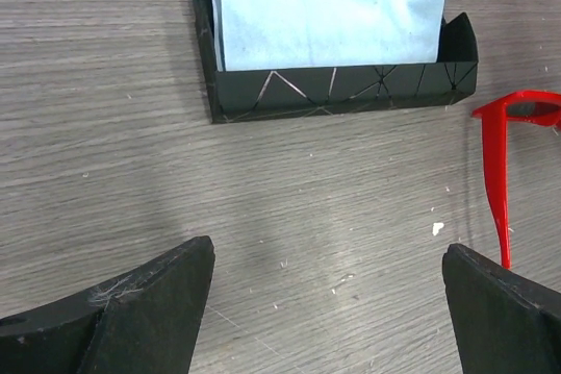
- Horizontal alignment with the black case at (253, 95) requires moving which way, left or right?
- Left.
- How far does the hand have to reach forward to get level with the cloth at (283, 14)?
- 5.2 inches.
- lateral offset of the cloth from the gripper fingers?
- 1.0 inches left.
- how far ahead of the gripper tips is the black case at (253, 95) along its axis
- 3.1 inches.
